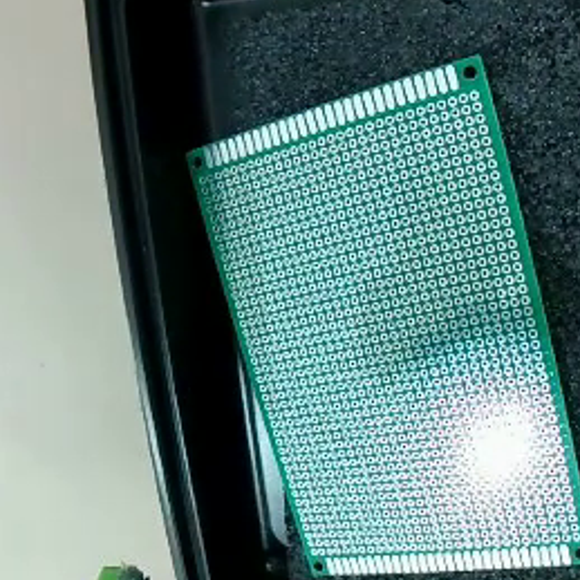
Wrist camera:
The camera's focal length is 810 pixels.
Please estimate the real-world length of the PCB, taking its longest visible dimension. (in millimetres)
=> Roughly 122 mm at its longest.
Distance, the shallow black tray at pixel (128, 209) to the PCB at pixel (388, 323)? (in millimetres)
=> The distance is about 69 mm.
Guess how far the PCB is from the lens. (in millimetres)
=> It's 191 mm away.
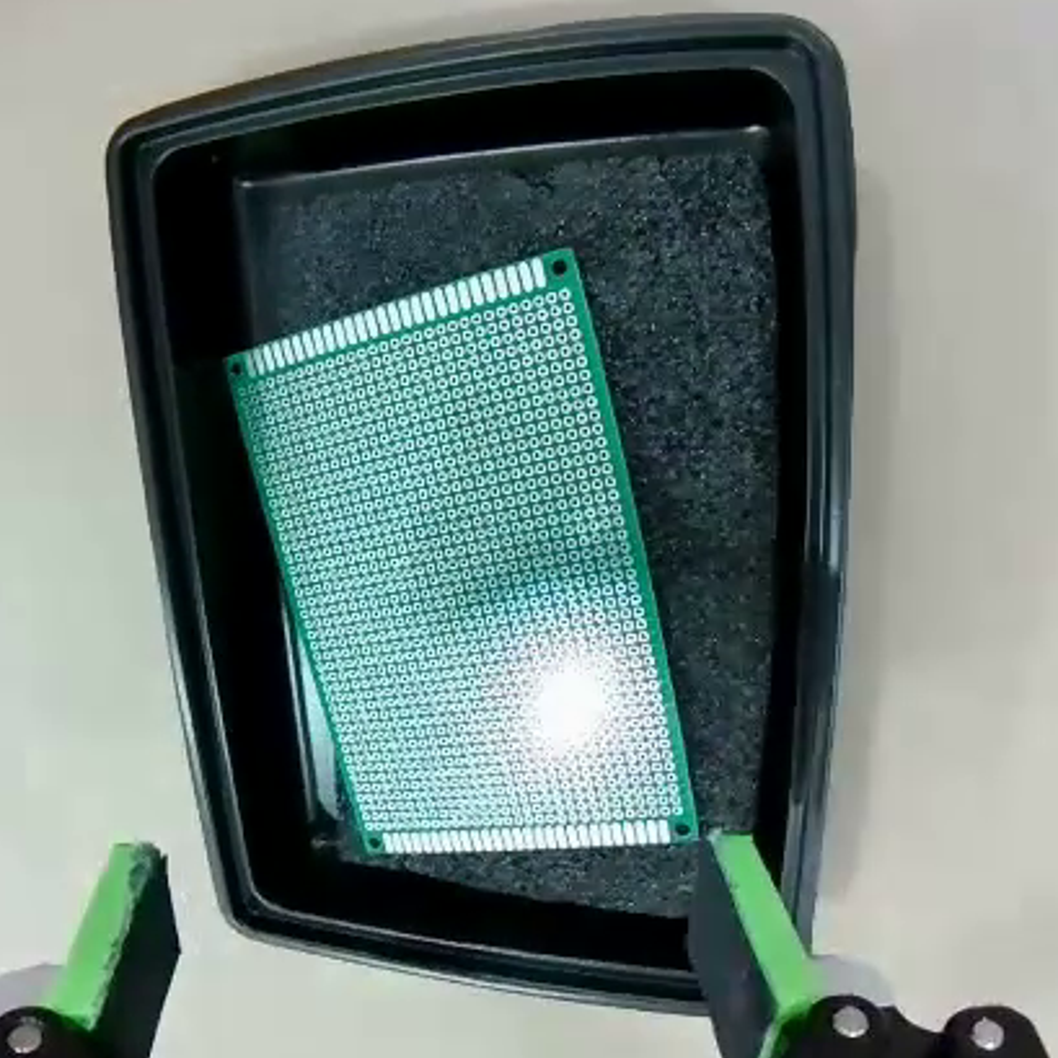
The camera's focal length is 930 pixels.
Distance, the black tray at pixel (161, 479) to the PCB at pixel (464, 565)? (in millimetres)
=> The distance is about 65 mm.
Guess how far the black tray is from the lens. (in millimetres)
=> It's 187 mm away.
